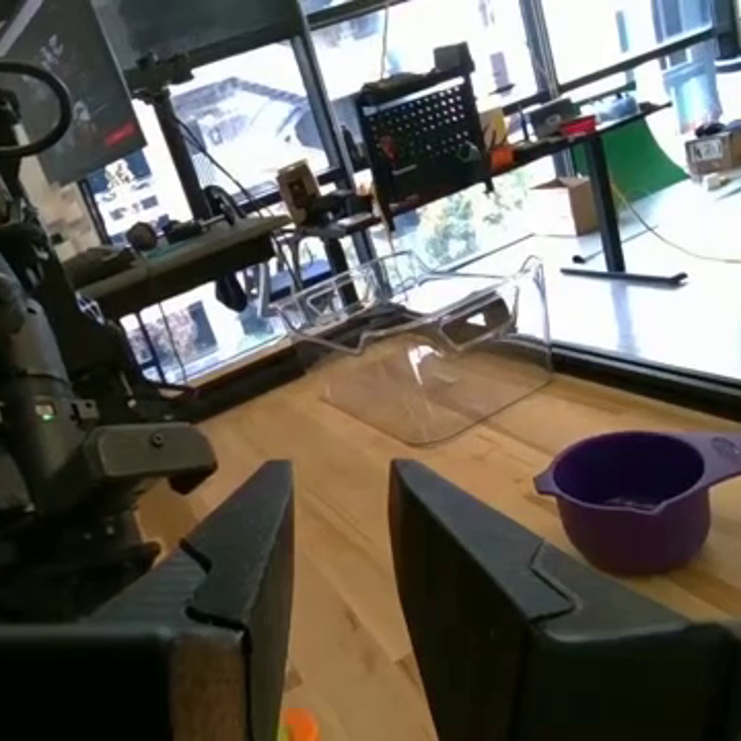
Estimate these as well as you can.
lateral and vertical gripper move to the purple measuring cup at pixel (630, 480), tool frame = Right: 17.9 cm / down: 12.9 cm.
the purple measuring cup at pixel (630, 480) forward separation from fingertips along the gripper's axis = 22.6 cm.
